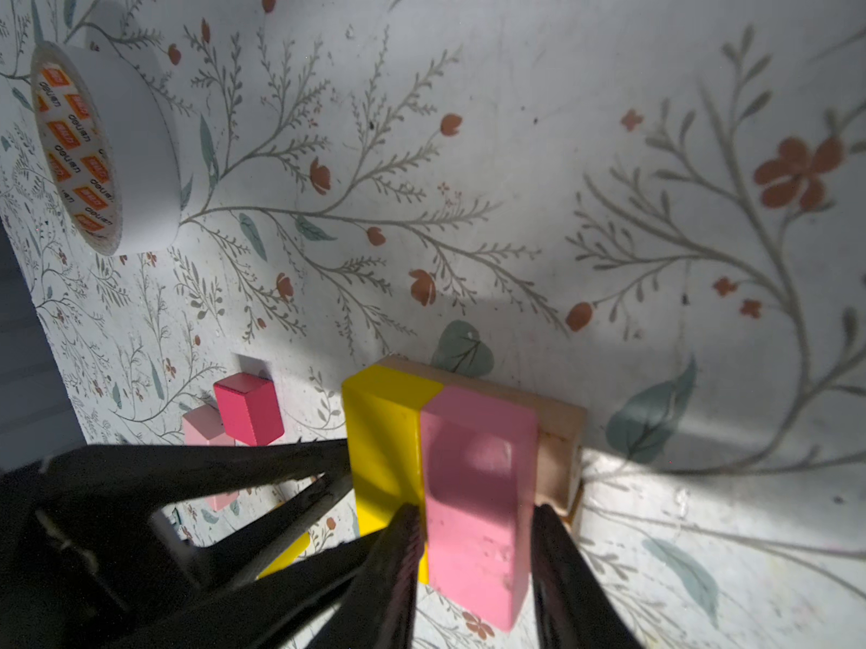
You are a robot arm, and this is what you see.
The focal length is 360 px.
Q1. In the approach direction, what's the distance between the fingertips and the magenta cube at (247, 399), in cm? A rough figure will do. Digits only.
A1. 8

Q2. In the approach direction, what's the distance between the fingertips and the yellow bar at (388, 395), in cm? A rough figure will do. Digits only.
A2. 2

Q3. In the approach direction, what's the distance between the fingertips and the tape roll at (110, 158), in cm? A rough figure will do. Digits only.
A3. 11

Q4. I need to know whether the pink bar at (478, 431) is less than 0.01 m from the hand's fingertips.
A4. No.

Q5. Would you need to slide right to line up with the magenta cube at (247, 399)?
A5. No.

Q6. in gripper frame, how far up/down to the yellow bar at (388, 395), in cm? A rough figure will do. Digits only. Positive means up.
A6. 2

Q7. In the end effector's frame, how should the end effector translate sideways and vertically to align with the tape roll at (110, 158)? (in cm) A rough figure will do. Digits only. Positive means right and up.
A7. (-16, 7)

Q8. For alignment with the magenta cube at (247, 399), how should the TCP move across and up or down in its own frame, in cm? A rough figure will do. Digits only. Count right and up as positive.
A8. (-11, -3)

